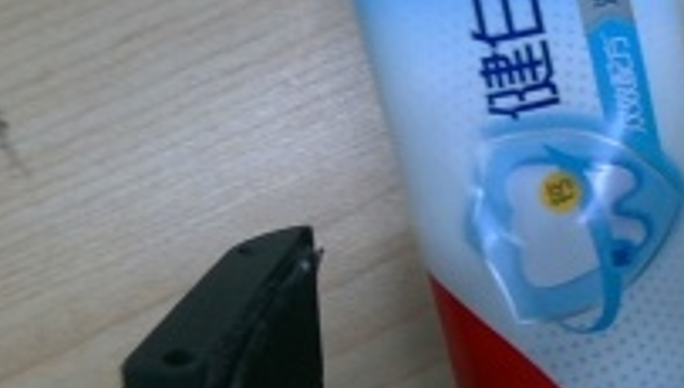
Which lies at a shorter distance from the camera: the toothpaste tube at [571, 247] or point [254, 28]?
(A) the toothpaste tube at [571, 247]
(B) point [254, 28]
(A)

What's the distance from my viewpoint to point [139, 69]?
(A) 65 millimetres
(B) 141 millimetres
(B)

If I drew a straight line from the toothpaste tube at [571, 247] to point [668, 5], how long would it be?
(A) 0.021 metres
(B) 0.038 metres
(B)

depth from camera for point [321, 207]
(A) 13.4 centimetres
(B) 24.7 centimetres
(A)

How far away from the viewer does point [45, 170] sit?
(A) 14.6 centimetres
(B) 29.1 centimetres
(A)

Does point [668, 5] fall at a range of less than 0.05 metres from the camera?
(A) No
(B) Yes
(A)

